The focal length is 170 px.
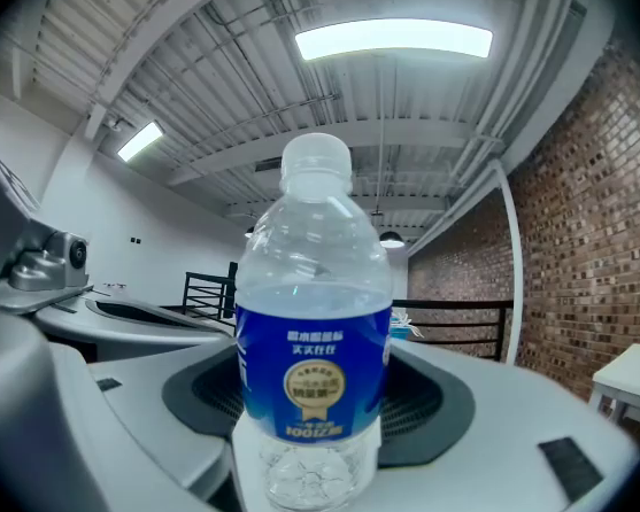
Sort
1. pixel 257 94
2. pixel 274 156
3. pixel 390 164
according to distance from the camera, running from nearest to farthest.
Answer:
pixel 257 94 < pixel 274 156 < pixel 390 164

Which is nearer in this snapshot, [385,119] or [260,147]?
[385,119]

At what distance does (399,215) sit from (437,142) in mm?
2434

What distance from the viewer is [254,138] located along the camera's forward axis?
6.478 feet

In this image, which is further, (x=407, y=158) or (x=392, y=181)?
(x=392, y=181)

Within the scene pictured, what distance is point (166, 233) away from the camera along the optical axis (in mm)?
2653

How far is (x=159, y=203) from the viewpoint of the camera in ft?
8.008

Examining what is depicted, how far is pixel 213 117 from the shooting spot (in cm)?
155.9

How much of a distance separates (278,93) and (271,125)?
46.3cm

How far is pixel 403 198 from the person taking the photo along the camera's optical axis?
119.50 inches

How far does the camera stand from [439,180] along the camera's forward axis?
239.3 centimetres

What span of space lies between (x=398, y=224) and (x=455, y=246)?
1957 mm

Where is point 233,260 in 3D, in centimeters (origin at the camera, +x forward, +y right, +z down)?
(441.8, -233.7, 11.7)

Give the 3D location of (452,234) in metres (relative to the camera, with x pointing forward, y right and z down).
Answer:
(2.680, 2.361, -0.367)

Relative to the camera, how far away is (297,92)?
4.380 ft

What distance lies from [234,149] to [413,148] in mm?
2422

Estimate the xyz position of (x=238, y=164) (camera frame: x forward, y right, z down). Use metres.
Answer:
(2.106, -1.131, -1.271)

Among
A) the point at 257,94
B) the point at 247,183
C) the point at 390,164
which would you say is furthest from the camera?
the point at 247,183

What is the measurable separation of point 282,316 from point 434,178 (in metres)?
3.210

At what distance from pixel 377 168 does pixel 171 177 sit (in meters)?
3.609

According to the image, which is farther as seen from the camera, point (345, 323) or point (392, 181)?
point (392, 181)

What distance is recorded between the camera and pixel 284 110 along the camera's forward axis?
1.540m

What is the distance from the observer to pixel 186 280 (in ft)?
7.350
